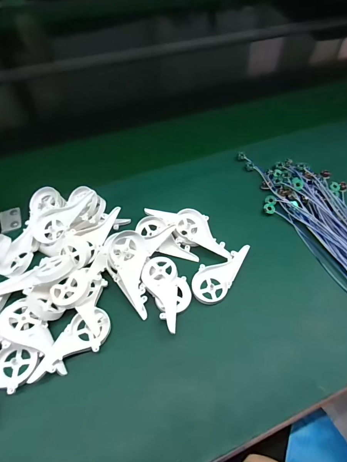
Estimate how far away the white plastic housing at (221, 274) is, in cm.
38.4
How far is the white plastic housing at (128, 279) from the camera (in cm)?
36.5
